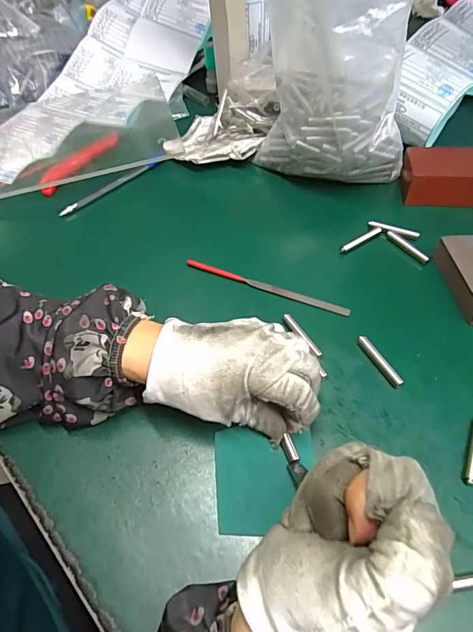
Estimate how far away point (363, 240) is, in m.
0.406
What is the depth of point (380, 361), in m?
0.328
